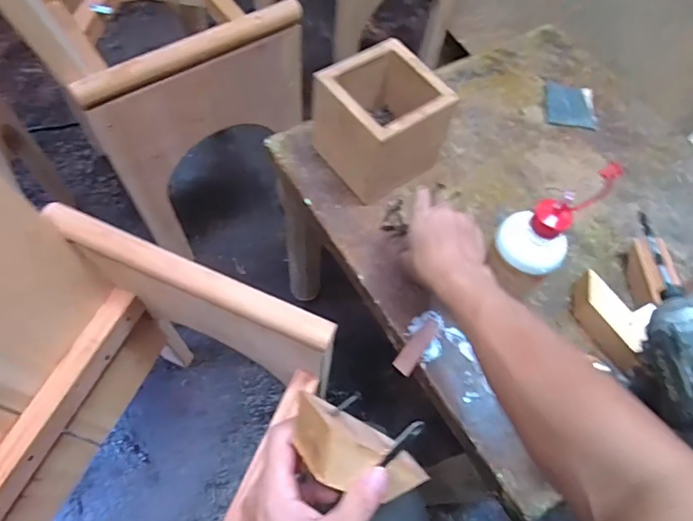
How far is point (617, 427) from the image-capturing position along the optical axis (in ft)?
1.001

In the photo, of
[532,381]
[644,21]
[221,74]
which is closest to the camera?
[532,381]

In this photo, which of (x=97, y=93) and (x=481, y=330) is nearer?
(x=481, y=330)

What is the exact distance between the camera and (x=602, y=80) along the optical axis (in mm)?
847

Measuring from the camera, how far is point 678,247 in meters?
0.698

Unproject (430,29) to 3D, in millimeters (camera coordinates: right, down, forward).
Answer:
(247, -677, 1417)

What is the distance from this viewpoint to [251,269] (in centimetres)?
120.5

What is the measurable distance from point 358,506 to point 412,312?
1.047 ft

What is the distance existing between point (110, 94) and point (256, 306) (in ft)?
1.388

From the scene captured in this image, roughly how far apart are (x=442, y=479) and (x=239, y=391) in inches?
19.53

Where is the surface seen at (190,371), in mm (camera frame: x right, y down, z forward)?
(-353, 251, 1070)

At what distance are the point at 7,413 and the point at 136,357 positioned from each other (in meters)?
0.219

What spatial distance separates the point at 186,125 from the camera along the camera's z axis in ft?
2.794

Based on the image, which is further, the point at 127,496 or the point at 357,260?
the point at 127,496

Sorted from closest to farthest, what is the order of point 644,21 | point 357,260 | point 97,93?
1. point 357,260
2. point 97,93
3. point 644,21

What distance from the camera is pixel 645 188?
74.9 cm

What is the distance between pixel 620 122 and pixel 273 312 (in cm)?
65.1

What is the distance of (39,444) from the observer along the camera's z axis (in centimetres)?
59.8

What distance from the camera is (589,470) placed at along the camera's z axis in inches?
12.04

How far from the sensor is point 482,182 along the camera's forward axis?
727mm

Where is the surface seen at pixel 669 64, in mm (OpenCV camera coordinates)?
(754, -458, 1140)

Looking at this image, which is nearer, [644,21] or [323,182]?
[323,182]

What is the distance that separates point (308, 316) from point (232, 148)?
0.988 m
